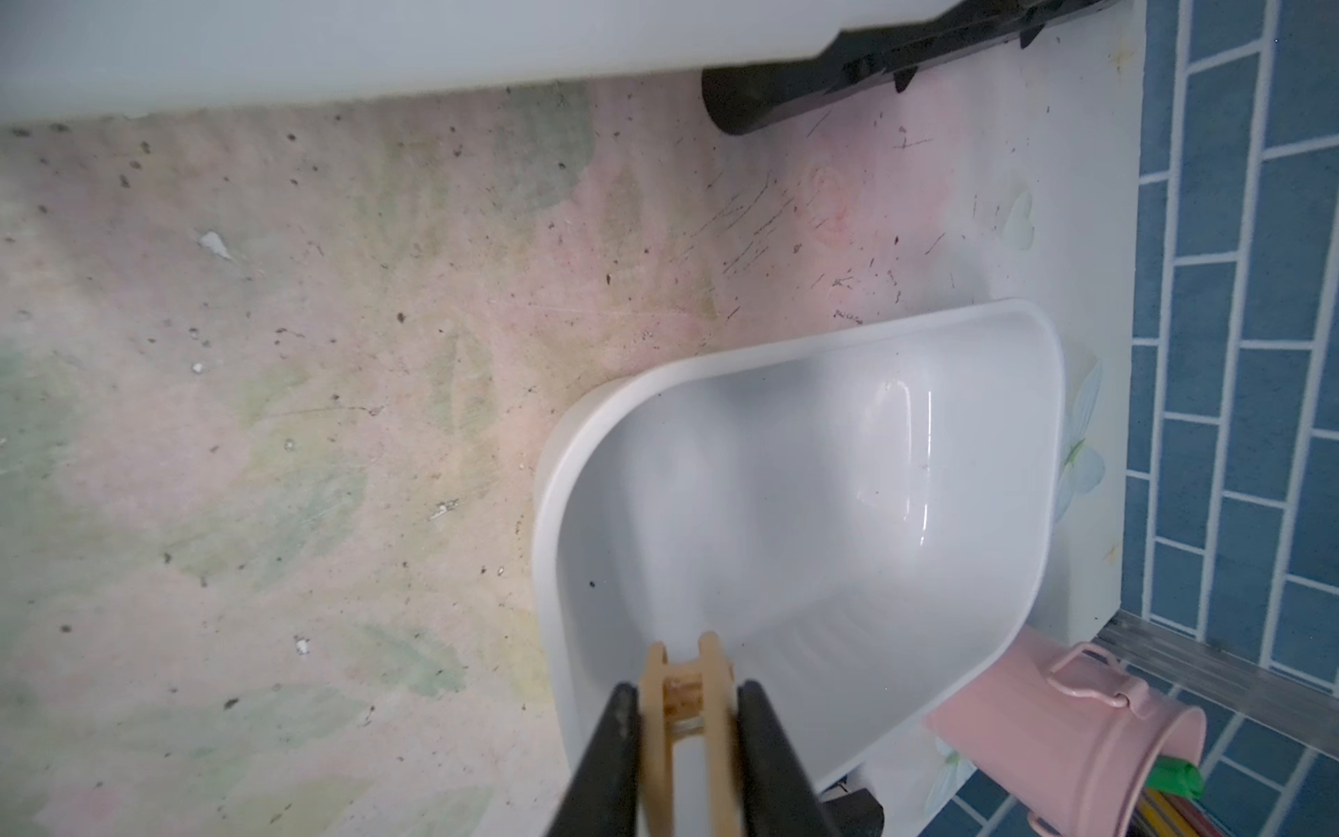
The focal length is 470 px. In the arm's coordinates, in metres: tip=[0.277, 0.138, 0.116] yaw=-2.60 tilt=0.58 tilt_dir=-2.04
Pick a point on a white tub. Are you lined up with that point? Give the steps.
White tub: pixel (796, 506)
Where the gripper would land: (552, 531)
Gap right in the picture ≈ 0.118 m
Gap up in the picture ≈ -0.006 m (measured in the arm's xy plane; from this camera angle, the point appears above the landing spot)
Picture right, in the arm's axes = (cos(yaw), sin(yaw)) = (cos(-2.60), sin(-2.60)) = (-0.857, -0.516)
Picture up, in the arm's axes = (-sin(yaw), cos(yaw)) = (0.516, -0.857)
Move = gap right * picture right + gap up * picture up = 0.118 * (-0.857, -0.516) + (-0.006) * (0.516, -0.857) = (-0.104, -0.056) m
Target = tip + move = (0.277, 0.138) + (-0.104, -0.056) = (0.173, 0.082) m
Distance to move = sqrt((-0.104)^2 + (-0.056)^2) = 0.118 m
Lined up (within 0.02 m)? 0.118 >= 0.02, so no
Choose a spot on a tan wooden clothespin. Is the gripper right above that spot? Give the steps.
Tan wooden clothespin: pixel (656, 695)
Where the gripper would land: (552, 531)
Gap right in the picture ≈ -0.009 m (measured in the arm's xy plane; from this camera angle, the point appears right of the landing spot)
Gap up in the picture ≈ 0.009 m (measured in the arm's xy plane; from this camera angle, the point appears below the landing spot)
Picture right, in the arm's axes = (cos(yaw), sin(yaw)) = (cos(-2.60), sin(-2.60)) = (-0.857, -0.516)
Picture up, in the arm's axes = (-sin(yaw), cos(yaw)) = (0.516, -0.857)
Move = gap right * picture right + gap up * picture up = -0.009 * (-0.857, -0.516) + 0.009 * (0.516, -0.857) = (0.012, -0.003) m
Target = tip + move = (0.277, 0.138) + (0.012, -0.003) = (0.289, 0.135) m
Distance to move = sqrt(0.012^2 + (-0.003)^2) = 0.012 m
Lined up (within 0.02 m)? 0.012 < 0.02, so yes
